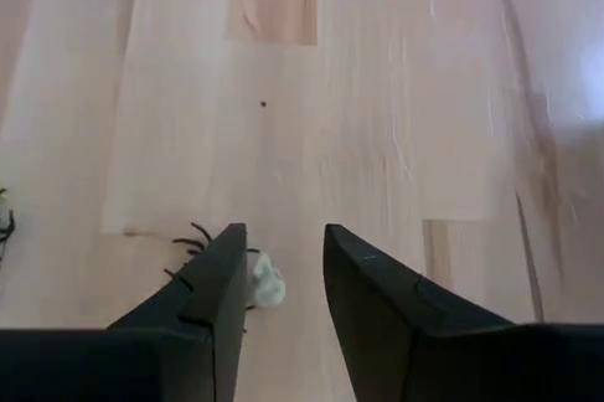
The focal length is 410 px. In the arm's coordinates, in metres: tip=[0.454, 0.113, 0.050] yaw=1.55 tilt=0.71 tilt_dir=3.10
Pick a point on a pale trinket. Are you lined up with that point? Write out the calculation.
Pale trinket: at (264, 282)
Spot straight below the gripper: (279, 269)
Gap right in the image ≈ -0.006 m
Gap up in the image ≈ -0.004 m
Image right, in the arm's axes = (cos(yaw), sin(yaw)) = (cos(1.55), sin(1.55)) = (0.021, 1.000)
Image up, in the arm's axes = (-sin(yaw), cos(yaw)) = (-1.000, 0.021)
Move = gap right · image right + gap up · image up = -0.006 · (0.021, 1.000) + (-0.004) · (-1.000, 0.021) = (0.004, -0.006) m
Goal = tip + move = (0.454, 0.113) + (0.004, -0.006) = (0.458, 0.107) m
Distance to move = √(0.004² + (-0.006)²) = 0.007 m
Lined up (within 0.02 m)? 0.007 < 0.02, so yes
